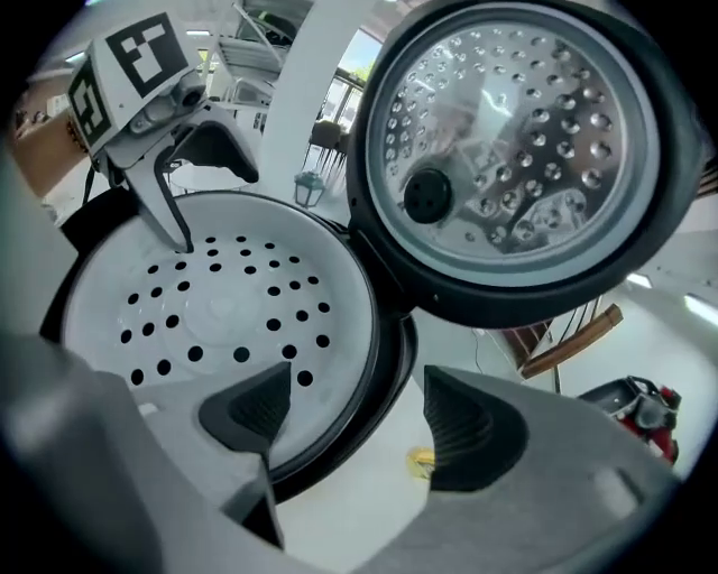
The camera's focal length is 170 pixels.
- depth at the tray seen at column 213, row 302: 11 centimeters
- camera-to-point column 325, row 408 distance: 9 centimeters
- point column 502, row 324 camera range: 8 centimeters
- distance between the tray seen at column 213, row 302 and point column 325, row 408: 11 centimeters
